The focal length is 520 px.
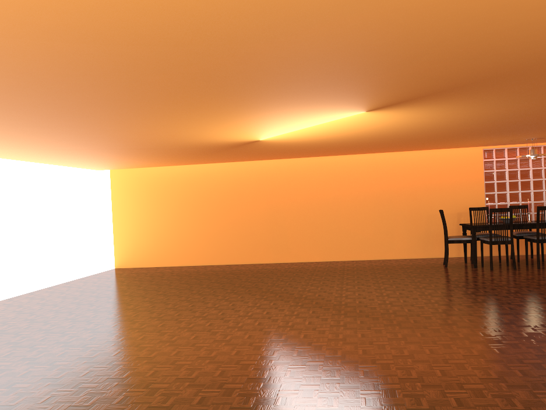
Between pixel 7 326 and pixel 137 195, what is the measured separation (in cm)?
460

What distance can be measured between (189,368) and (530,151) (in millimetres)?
5887

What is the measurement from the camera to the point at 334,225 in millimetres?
8605

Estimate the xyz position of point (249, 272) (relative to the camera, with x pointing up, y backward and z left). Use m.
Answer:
(-1.00, -7.66, 0.35)

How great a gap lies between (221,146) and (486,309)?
3.42m

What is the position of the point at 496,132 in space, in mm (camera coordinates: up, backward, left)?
(861, -6114, -2640)

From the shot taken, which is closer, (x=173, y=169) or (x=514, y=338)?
(x=514, y=338)

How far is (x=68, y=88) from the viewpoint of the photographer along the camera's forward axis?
9.96 feet

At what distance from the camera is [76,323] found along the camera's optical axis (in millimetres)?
4640

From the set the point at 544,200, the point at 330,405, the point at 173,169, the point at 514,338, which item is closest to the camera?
the point at 330,405

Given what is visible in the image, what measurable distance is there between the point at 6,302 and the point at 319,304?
369 centimetres

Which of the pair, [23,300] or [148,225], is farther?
[148,225]

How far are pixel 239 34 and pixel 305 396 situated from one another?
1769 millimetres

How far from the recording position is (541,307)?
172 inches

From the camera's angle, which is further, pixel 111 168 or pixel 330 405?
pixel 111 168

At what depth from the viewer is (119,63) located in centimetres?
258

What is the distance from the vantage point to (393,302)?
16.0 feet

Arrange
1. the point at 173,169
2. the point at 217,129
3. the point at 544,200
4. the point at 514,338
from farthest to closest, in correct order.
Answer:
the point at 173,169 → the point at 544,200 → the point at 217,129 → the point at 514,338

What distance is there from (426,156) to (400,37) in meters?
6.29

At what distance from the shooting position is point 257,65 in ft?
8.96

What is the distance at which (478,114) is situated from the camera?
4731mm

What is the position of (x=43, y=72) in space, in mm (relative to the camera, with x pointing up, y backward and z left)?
(679, -2657, 1172)

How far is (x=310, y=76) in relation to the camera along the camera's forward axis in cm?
302
